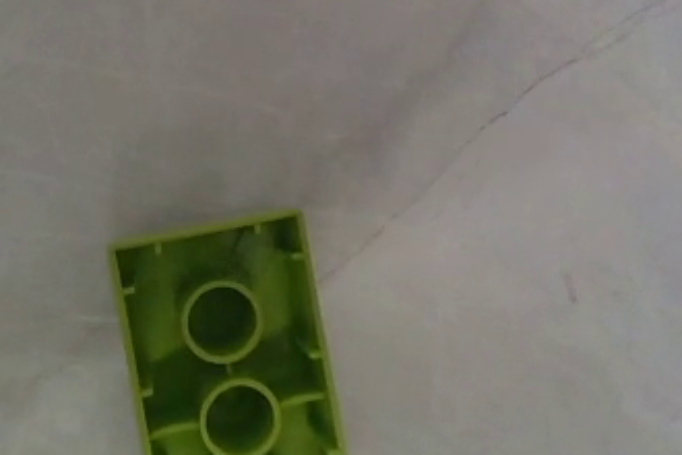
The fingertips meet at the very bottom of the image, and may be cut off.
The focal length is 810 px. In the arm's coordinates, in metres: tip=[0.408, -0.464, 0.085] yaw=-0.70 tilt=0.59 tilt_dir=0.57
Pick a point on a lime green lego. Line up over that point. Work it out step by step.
Lime green lego: pixel (218, 300)
Spot straight below the gripper: (242, 375)
Gap right in the picture ≈ -0.003 m
Gap up in the picture ≈ 0.012 m
Picture right, in the arm's axes = (cos(yaw), sin(yaw)) = (cos(-0.70), sin(-0.70)) = (0.765, -0.644)
Picture up, in the arm's axes = (-sin(yaw), cos(yaw)) = (0.644, 0.765)
Move = gap right · picture right + gap up · picture up = -0.003 · (0.765, -0.644) + 0.012 · (0.644, 0.765) = (0.005, 0.011) m
Target = tip + move = (0.408, -0.464) + (0.005, 0.011) = (0.413, -0.453) m
Length of the move = √(0.005² + 0.011²) = 0.012 m
Already lined up (within 0.02 m)? 0.012 < 0.02, so yes
